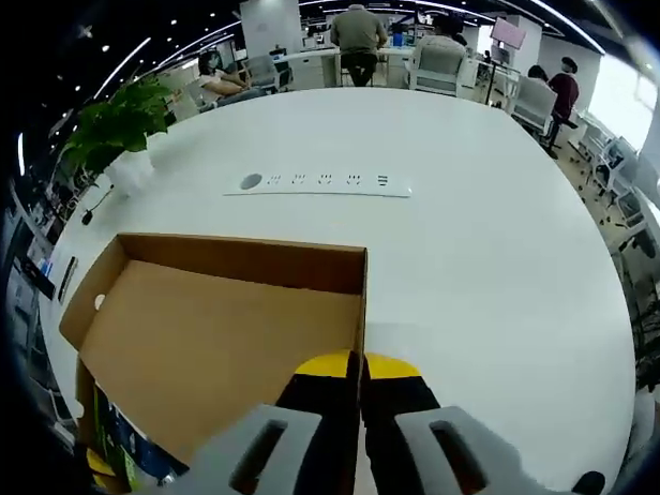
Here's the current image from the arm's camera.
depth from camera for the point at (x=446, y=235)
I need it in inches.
Depth: 9.6 inches.
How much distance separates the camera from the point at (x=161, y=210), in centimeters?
It's 35.8 centimeters away.
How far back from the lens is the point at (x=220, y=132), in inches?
I'd estimate 21.7 inches.
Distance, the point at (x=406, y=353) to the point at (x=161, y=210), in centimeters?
roughly 47.9 centimeters
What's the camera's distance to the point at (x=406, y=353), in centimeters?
That's 17.4 centimeters.
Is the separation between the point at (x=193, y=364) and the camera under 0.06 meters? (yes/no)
no
